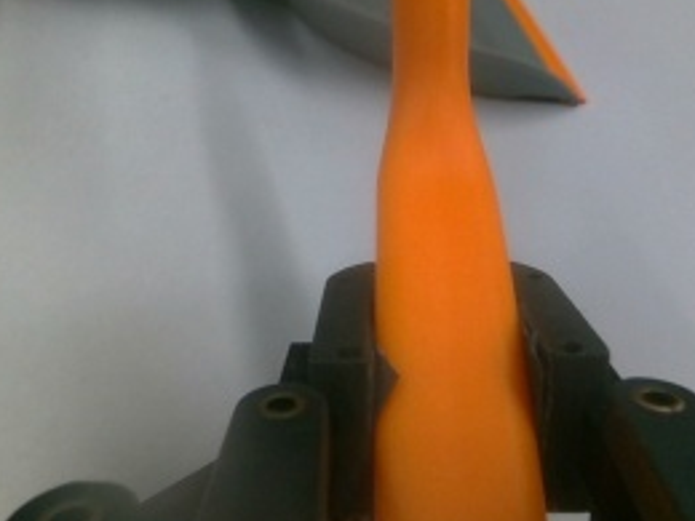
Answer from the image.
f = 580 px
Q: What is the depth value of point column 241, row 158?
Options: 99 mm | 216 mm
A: 216 mm
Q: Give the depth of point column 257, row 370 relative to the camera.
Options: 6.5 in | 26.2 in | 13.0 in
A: 6.5 in
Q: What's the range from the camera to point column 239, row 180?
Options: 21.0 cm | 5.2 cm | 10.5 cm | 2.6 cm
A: 21.0 cm
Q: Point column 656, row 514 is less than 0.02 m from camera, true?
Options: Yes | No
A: No
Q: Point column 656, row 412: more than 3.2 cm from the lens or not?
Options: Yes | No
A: Yes
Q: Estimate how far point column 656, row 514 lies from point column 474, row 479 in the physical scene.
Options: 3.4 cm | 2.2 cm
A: 2.2 cm
